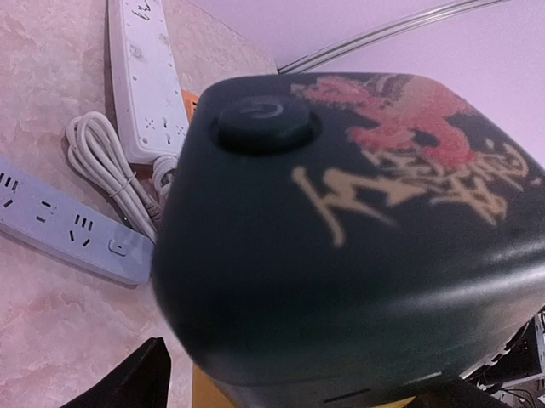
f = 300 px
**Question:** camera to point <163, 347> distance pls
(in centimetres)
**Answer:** 9.1 cm.

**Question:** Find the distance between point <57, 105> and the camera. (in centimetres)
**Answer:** 22.2 cm.

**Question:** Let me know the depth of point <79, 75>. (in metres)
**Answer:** 0.249 m.

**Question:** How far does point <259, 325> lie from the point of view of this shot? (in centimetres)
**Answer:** 3.2 cm.

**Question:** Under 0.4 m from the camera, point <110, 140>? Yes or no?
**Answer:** Yes.

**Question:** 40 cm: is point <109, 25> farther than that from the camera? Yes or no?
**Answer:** No.

